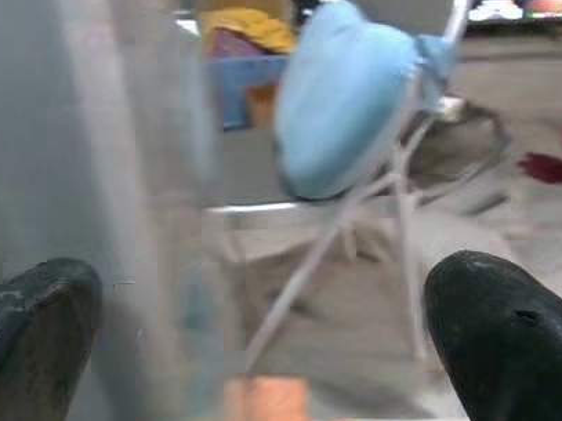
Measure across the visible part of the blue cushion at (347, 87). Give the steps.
Real span: about 28.0 cm
Edge pixels: (283, 175), (392, 27)
Apparent span = sqrt((392 - 283)^2 + (175 - 27)^2) = 184 px
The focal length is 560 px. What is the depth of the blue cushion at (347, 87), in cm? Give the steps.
Depth = focal length * real span / apparent span = 560 * 28.0 / 184 = 85.2 cm
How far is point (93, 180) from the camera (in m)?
0.109
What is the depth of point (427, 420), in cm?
104.3
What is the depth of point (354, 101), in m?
0.848
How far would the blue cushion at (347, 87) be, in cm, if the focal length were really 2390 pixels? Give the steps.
Depth = focal length * real span / apparent span = 2390 * 28.0 / 184 = 363.7 cm
